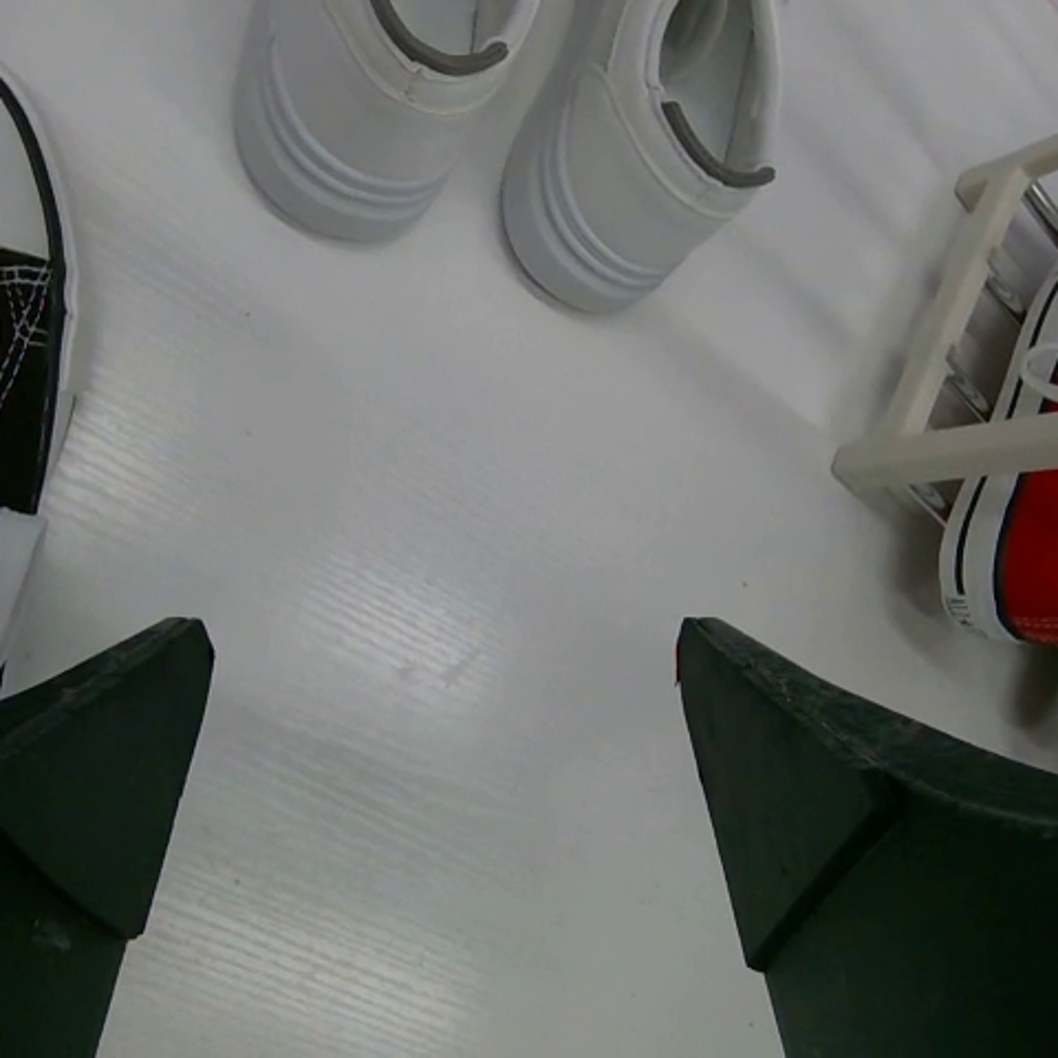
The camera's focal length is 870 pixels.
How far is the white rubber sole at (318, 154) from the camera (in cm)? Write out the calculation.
True size ≈ 6.6 cm
Edges: (238, 76), (399, 233)
Apparent size = √((399 − 238)² + (233 − 76)²) = 225 px
Depth = focal length × true size / apparent size = 870 × 6.6 / 225 = 25.5 cm
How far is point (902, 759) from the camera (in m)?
0.083
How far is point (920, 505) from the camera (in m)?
0.410
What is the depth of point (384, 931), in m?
0.290
